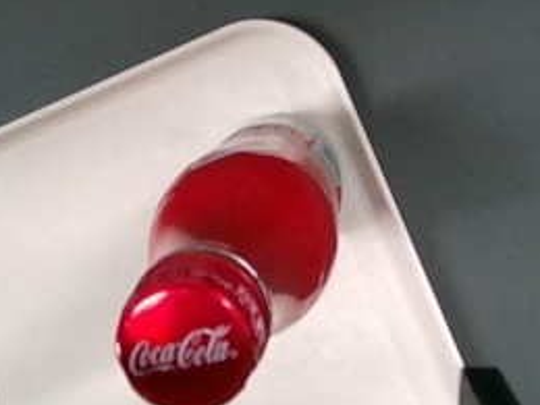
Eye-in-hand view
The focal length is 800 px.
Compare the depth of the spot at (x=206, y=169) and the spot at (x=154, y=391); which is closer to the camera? The spot at (x=154, y=391)
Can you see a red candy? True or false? False
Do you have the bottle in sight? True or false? True
